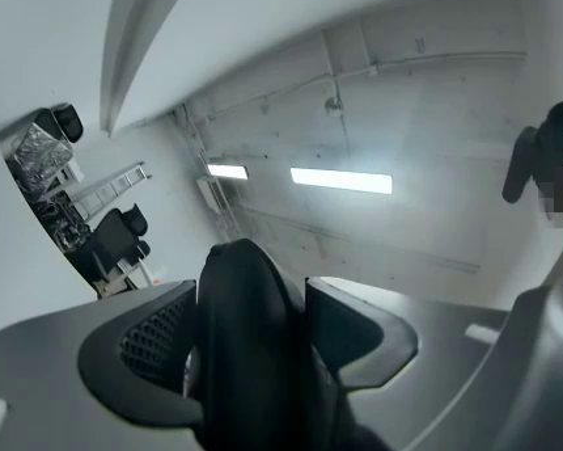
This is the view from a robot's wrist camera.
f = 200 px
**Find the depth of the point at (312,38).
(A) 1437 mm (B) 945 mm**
(A) 1437 mm

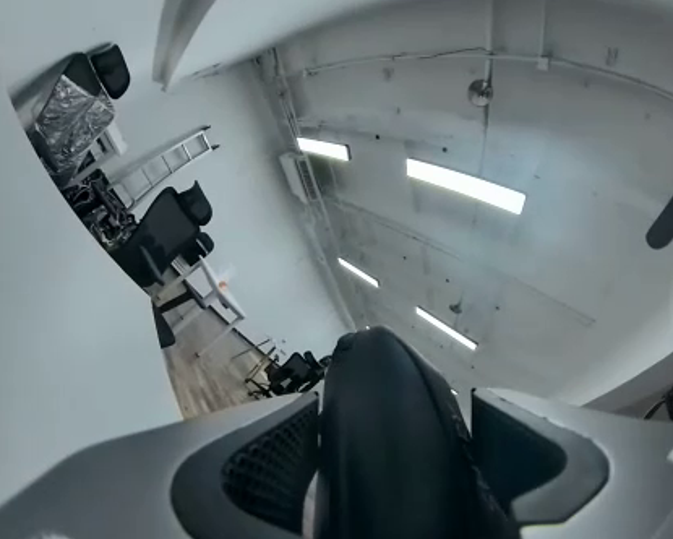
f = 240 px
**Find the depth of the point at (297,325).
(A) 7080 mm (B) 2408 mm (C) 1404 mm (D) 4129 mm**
(A) 7080 mm

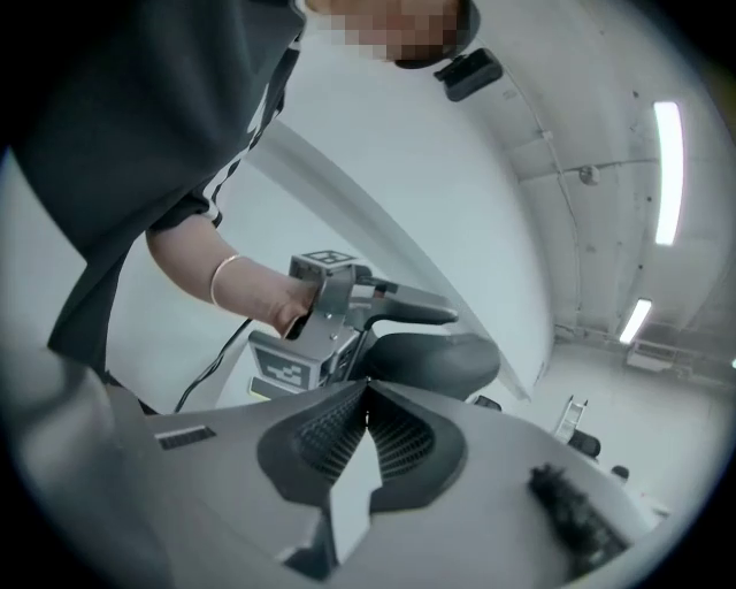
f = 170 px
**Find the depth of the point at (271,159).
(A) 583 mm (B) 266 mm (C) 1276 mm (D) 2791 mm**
(A) 583 mm

